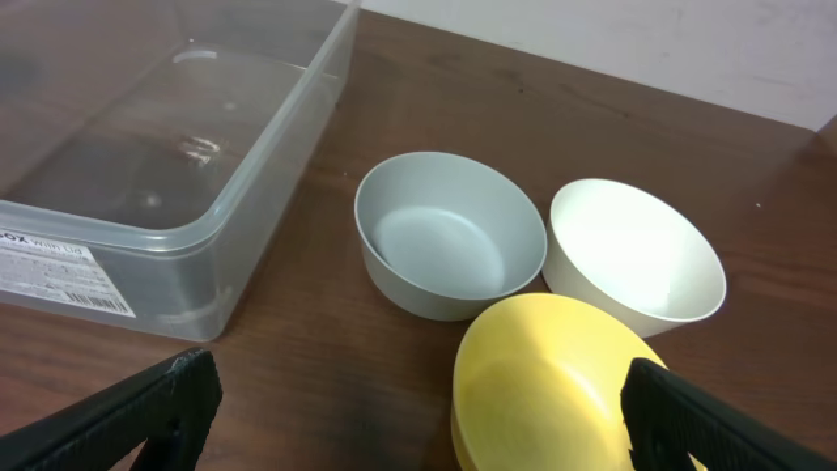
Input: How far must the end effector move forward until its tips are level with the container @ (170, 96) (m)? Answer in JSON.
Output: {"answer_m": 0.309}
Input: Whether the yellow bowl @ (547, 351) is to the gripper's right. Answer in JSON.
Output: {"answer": true}
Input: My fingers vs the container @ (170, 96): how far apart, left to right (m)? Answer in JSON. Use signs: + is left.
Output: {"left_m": 0.214}
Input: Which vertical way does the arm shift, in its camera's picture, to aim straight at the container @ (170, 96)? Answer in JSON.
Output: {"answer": "up"}
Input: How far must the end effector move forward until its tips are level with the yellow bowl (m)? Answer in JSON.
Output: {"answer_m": 0.128}
